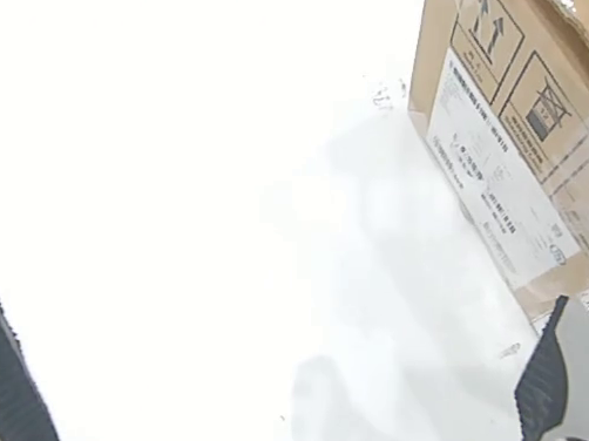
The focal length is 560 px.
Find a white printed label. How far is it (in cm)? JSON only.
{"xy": [503, 198], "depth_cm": 26.2}
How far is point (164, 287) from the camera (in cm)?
34.1
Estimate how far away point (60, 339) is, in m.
0.344
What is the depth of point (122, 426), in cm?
33.0
